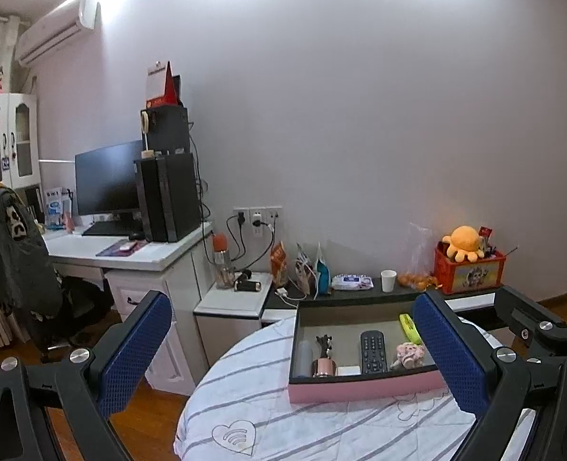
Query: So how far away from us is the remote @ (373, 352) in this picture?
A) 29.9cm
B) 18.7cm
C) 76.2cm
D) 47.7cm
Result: D
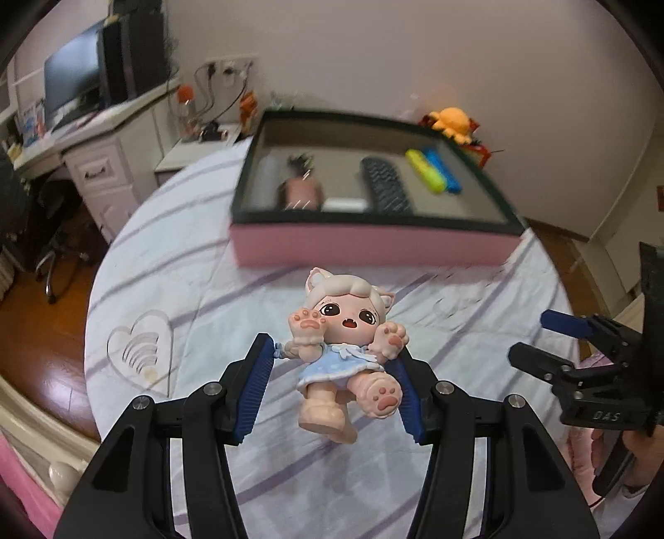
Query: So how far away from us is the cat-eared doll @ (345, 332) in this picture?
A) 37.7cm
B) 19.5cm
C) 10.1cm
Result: C
